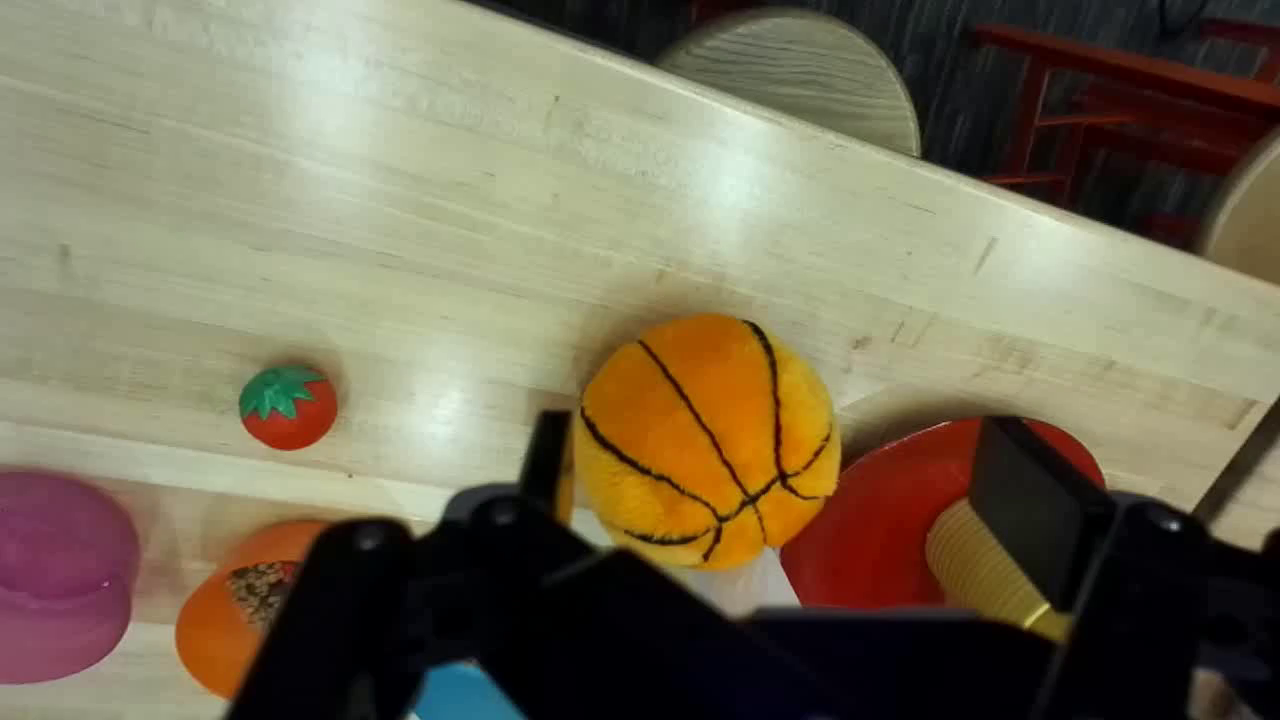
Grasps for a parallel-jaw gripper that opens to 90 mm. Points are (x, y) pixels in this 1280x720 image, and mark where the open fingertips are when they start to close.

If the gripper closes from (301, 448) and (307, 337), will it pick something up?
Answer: Yes

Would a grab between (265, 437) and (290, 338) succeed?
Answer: Yes

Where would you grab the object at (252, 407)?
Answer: [[229, 369], [357, 415]]

